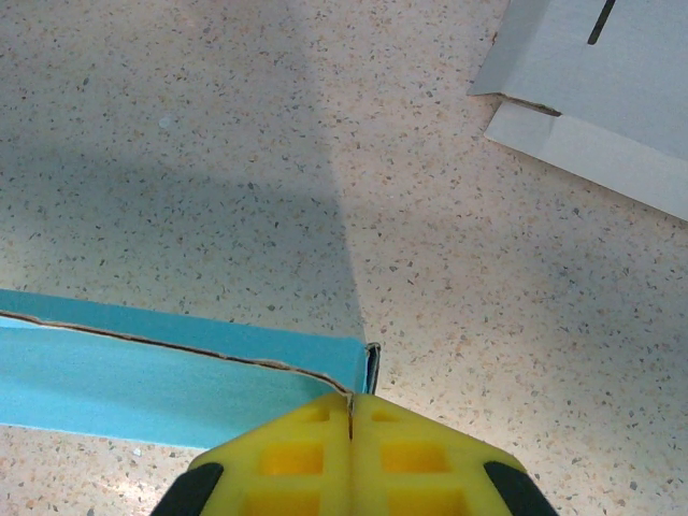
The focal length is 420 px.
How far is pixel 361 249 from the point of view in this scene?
0.239 meters

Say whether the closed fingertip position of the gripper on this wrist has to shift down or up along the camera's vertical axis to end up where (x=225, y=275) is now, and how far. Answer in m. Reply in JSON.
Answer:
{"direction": "up", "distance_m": 0.027}

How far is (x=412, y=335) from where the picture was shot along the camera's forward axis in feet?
0.745

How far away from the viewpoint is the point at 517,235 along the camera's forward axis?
0.238 meters

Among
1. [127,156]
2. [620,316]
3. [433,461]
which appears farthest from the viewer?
[127,156]

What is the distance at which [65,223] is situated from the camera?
0.250 metres

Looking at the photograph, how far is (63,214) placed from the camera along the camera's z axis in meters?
0.251

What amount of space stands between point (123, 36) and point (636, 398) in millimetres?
379

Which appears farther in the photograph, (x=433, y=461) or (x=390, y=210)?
(x=390, y=210)

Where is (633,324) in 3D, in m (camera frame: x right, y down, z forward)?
(0.155, 0.033, 0.224)

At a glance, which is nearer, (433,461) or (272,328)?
(433,461)

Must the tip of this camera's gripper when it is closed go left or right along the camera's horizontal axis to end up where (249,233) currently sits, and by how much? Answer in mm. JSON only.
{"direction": "left", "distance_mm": 57}

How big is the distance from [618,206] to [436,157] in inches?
4.22

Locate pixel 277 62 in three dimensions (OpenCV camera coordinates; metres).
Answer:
(-0.044, -0.129, 0.270)

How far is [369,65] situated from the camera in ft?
0.877

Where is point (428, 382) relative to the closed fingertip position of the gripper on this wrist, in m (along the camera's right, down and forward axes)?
(0.042, 0.028, 0.128)

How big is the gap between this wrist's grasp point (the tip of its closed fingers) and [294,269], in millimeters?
151

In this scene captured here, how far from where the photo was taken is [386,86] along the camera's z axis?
263 millimetres

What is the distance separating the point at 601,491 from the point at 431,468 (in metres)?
0.190

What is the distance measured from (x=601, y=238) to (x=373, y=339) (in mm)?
141

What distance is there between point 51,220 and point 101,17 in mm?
146

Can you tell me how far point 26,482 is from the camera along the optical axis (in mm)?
217

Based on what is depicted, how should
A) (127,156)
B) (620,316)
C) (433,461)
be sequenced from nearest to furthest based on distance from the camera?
(433,461) < (620,316) < (127,156)

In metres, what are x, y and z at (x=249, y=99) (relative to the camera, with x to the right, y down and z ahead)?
(-0.060, -0.103, 0.265)

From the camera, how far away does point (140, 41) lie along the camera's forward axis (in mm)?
278

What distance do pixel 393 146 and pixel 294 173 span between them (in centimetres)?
6.2
